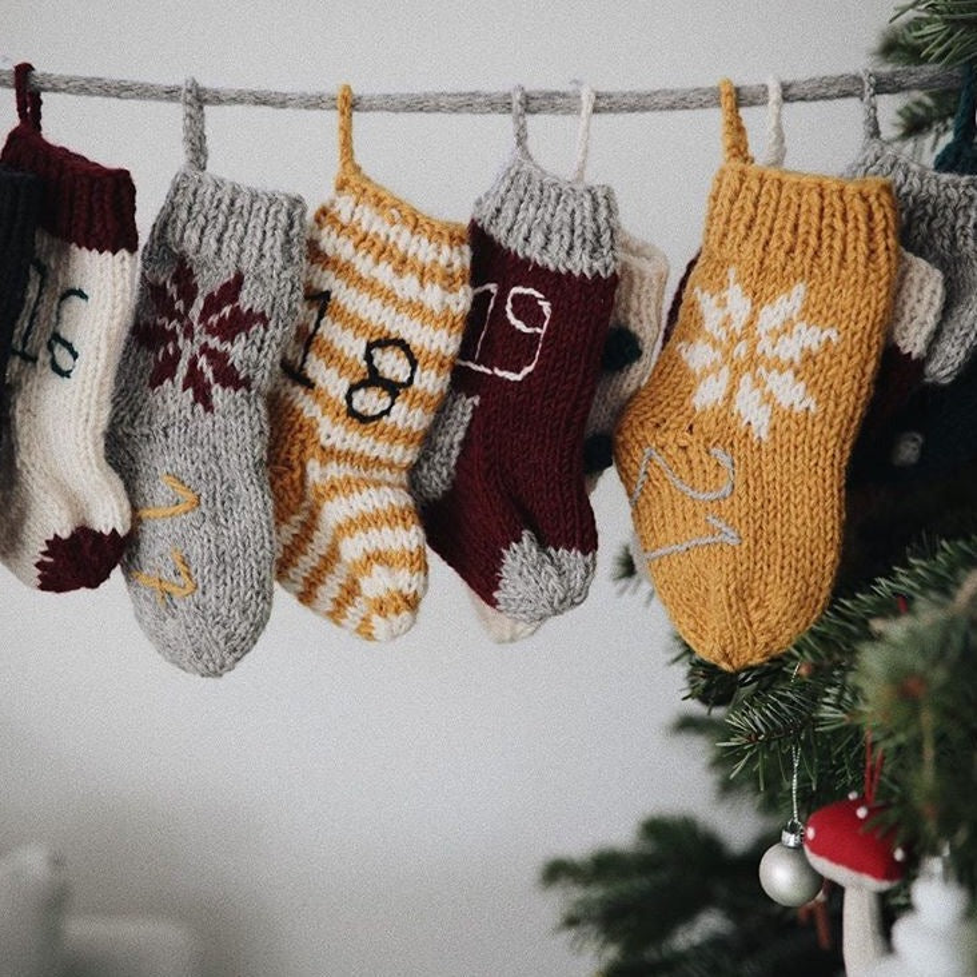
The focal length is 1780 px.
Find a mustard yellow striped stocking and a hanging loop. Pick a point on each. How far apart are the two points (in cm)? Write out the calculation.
Mustard yellow striped stocking: pixel (362, 402), depth ≈ 66.8 cm
Hanging loop: pixel (583, 131), depth ≈ 66.8 cm
Offset in the image plane ≈ 13.1 cm
Depth offset = 66.8 − 66.8 = 0.0 cm
Straight-line distance = √(offset in the image plane² + depth offset²) = √(13.1² + 0.0²) = 13.1 cm
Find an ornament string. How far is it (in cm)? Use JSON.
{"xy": [793, 790], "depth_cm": 70.3}
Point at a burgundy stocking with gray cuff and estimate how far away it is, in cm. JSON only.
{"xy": [523, 394], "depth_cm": 67.7}
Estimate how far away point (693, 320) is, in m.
0.681
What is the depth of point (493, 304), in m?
0.676
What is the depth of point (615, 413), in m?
0.717
